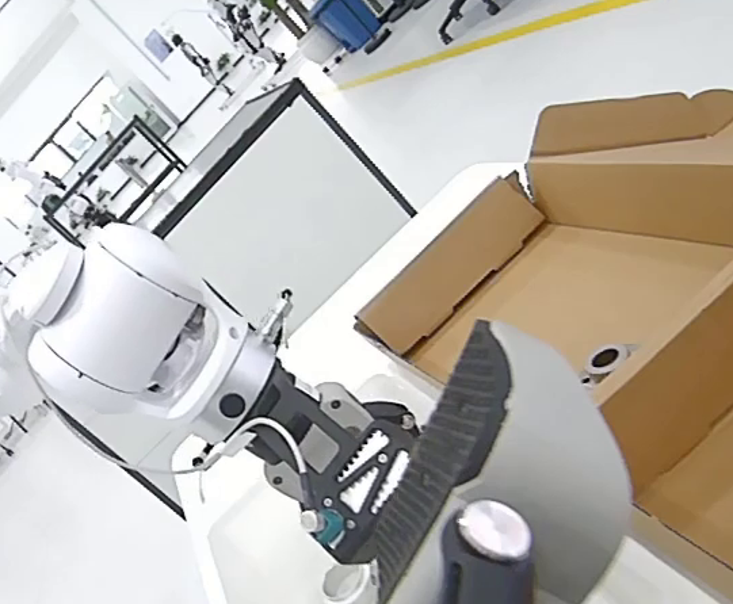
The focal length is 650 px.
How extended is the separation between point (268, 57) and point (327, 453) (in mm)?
5428

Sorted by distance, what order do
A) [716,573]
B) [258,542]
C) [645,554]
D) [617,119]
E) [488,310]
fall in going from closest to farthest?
1. [716,573]
2. [645,554]
3. [258,542]
4. [488,310]
5. [617,119]

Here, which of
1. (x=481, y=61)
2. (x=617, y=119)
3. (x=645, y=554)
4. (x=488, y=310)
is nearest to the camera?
(x=645, y=554)

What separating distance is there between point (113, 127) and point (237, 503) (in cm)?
539.2

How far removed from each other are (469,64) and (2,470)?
392.4 centimetres

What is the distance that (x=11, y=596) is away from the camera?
2727 millimetres

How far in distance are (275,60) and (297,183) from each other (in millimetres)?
4371

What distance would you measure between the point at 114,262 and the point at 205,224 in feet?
2.60

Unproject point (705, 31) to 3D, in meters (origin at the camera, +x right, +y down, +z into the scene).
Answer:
(0.998, -0.815, 2.370)

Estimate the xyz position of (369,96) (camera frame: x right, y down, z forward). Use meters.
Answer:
(-0.027, -1.310, 4.483)

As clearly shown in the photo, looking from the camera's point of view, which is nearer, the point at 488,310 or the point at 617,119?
the point at 488,310

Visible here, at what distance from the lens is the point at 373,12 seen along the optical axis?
15.304ft

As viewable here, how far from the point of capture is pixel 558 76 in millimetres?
2858

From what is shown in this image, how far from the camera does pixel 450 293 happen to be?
71.6 cm

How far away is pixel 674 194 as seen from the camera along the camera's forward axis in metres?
0.58

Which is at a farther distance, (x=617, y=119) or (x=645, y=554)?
(x=617, y=119)

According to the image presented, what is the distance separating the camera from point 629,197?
62.6 centimetres

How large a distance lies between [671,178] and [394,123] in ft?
11.06

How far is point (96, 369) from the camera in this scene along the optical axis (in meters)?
0.34

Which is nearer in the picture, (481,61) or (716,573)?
(716,573)

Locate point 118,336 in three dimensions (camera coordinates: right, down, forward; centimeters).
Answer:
(-13.7, 2.0, 34.2)

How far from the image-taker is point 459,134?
308.1cm

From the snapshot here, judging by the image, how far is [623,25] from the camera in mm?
2793
